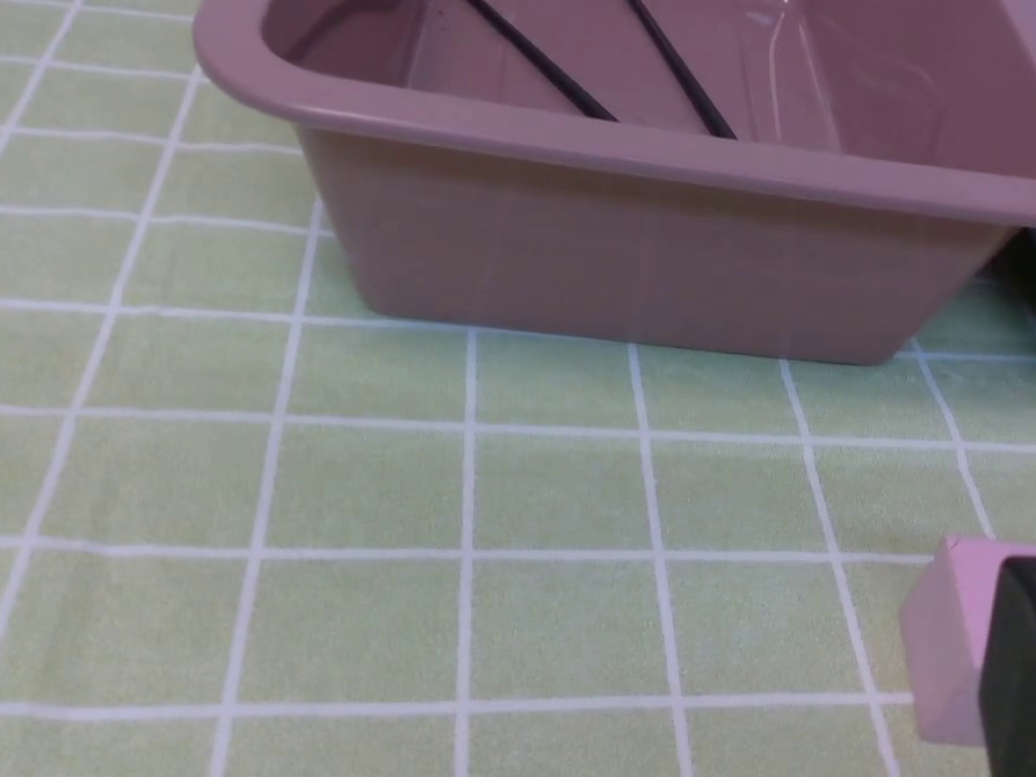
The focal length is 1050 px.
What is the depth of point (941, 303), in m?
0.289
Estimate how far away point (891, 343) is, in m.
0.311
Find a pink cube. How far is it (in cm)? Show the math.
Position in the image: (949, 604)
Edges: (917, 730), (1000, 542)
Span in the image = √((1000 - 917)² + (730 - 542)²) = 206 px
Real span ≈ 4.7 cm
Distance = focal length · real span / span in the image = 1050 · 4.7 / 206 = 24.0 cm
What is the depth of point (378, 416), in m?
0.273
